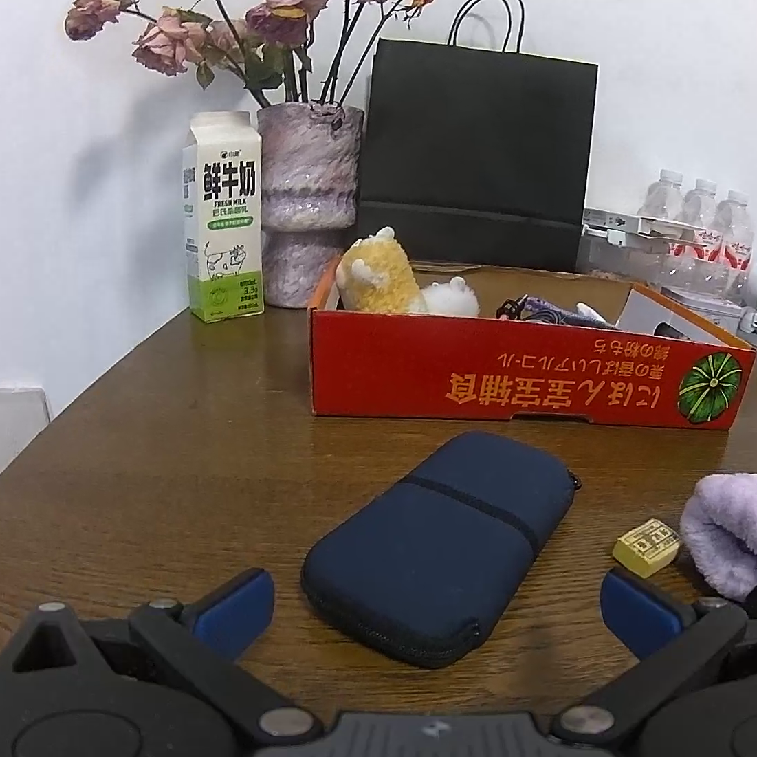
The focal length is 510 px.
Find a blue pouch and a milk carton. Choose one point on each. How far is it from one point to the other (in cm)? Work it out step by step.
Blue pouch: at (419, 575), depth ≈ 17.3 cm
Milk carton: at (221, 175), depth ≈ 43.5 cm
Difference across the image ≈ 38.4 cm
Depth difference = 43.5 - 17.3 = 26.2 cm
Distance = √(difference across the image² + depth difference²) = √(38.4² + 26.2²) = 46.5 cm
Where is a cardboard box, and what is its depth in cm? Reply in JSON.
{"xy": [373, 364], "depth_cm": 31.0}
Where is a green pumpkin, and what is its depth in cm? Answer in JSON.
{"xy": [709, 386], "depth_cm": 34.3}
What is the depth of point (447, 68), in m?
0.450
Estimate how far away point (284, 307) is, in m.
0.560
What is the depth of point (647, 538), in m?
0.222
